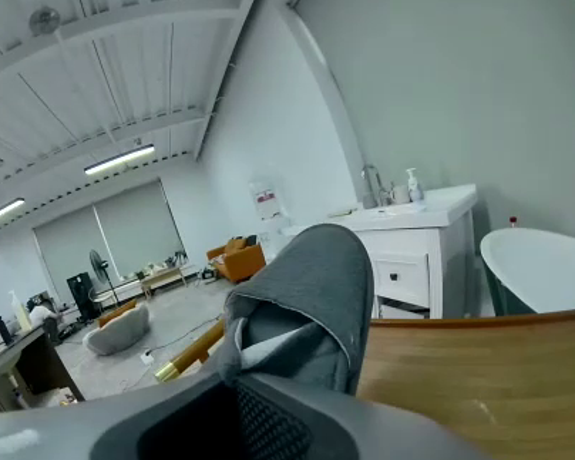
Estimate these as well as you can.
Prompt: Need the closer of the point at 427,331 and the point at 266,258 to the camera. Reply in plain English.
Response: Between the point at 266,258 and the point at 427,331, the nearer to the camera turns out to be the point at 427,331.

Prompt: What is the depth value of the point at 400,164? Reply in plain English.
Response: From the viewpoint of this photo, the point at 400,164 is 1.43 m away.

Prompt: Which is nearer to the camera, would you say: the point at 144,259 or the point at 273,100? Reply in plain English.
Response: Comparing how far the point at 144,259 and the point at 273,100 are from the camera, the nearer is the point at 273,100.

Prompt: For this photo, is the point at 424,306 or the point at 350,126 closer to the camera? Reply in plain English.
Response: From the camera's viewpoint, the closer of the point at 424,306 and the point at 350,126 is the point at 424,306.

